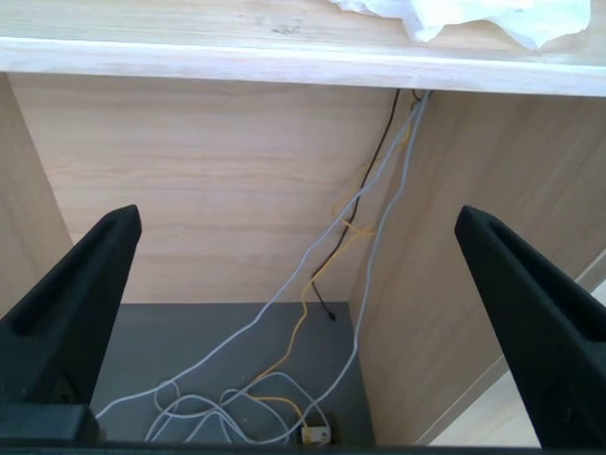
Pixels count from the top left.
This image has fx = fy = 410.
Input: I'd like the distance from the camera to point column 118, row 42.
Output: ~19.8 cm
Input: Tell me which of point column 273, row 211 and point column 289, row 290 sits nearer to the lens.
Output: point column 273, row 211
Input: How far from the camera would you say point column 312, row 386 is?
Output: ~107.0 cm
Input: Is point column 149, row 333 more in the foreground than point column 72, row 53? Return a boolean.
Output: false
